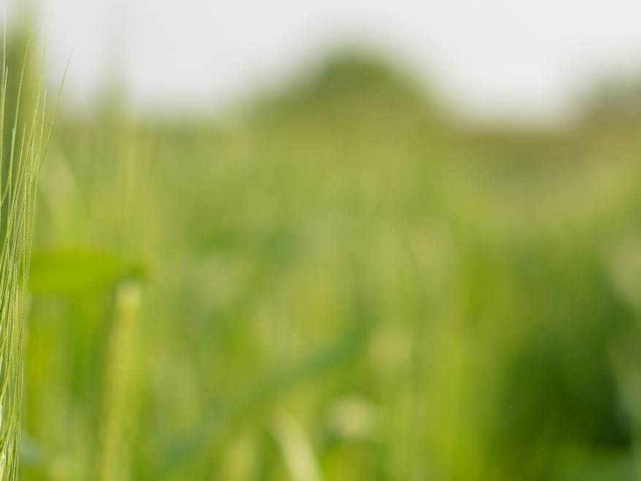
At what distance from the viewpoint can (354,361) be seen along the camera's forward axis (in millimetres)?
1269

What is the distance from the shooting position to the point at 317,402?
1079 millimetres

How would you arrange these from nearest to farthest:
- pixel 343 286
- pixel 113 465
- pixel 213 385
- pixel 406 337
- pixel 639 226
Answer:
pixel 113 465 → pixel 213 385 → pixel 406 337 → pixel 343 286 → pixel 639 226

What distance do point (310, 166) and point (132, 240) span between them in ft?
9.44

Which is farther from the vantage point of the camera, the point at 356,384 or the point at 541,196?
the point at 541,196

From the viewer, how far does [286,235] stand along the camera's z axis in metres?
1.63

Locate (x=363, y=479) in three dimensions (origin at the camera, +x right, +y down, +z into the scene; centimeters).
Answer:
(5, 28, 112)

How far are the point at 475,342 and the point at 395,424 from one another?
784mm

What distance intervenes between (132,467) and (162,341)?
0.73 feet

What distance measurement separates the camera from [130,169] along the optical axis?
613mm

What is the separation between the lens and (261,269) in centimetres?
142

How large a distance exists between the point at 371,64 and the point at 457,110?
3.21 m

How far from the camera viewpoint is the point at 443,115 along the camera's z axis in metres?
13.5

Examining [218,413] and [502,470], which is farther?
[502,470]

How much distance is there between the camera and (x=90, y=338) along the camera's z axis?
2.35 ft

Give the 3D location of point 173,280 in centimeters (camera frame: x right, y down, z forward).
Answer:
(-17, 5, 114)

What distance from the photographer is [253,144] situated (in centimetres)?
377

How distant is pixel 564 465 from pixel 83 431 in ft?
4.26

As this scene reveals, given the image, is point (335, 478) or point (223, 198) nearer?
point (335, 478)

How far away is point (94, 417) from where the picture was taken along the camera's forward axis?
57 centimetres

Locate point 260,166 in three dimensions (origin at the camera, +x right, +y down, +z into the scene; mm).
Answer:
(-196, -239, 3219)

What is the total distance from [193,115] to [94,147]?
2592 mm

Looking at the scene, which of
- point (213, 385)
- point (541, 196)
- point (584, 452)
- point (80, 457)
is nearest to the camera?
point (80, 457)
